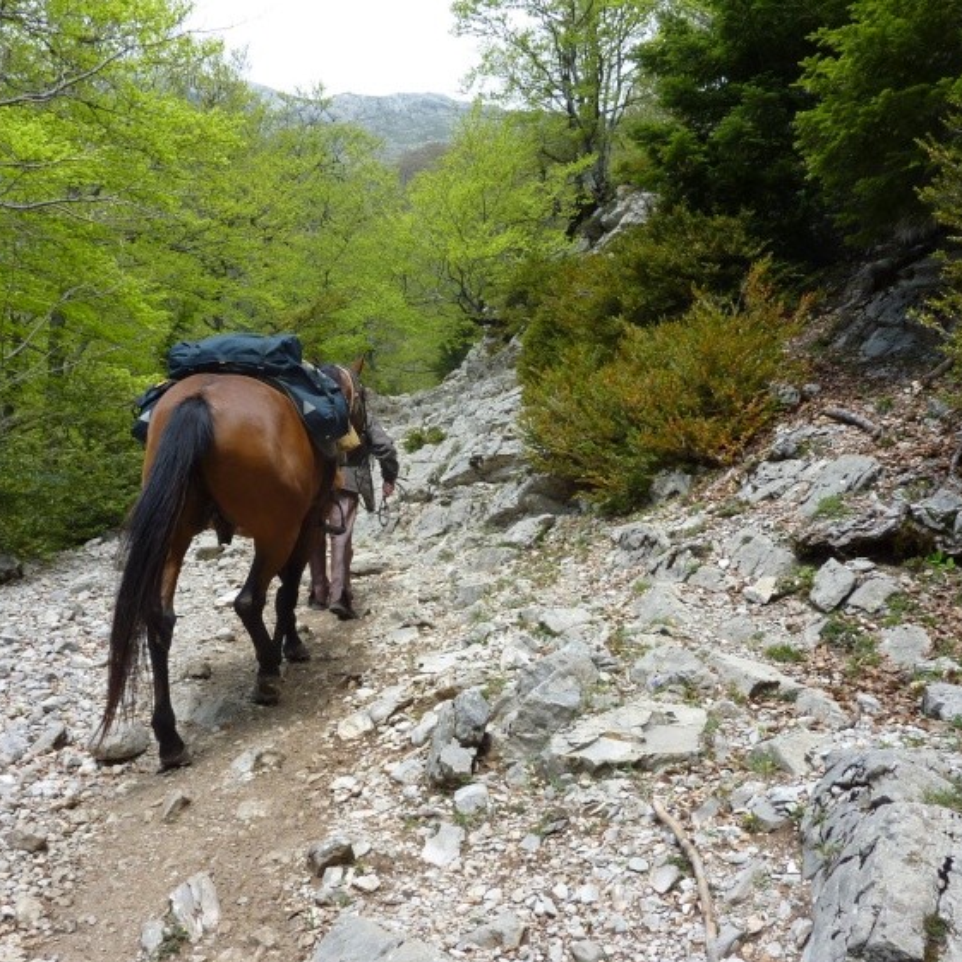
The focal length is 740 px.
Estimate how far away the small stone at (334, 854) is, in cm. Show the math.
Edge pixels: (306, 864), (353, 845)
Real size ≈ 22.4 cm
Apparent size = √((353 - 306)² + (864 - 845)²) = 51 px
Distance from the camera = focal length × real size / apparent size = 740 × 22.4 / 51 = 325.0 cm
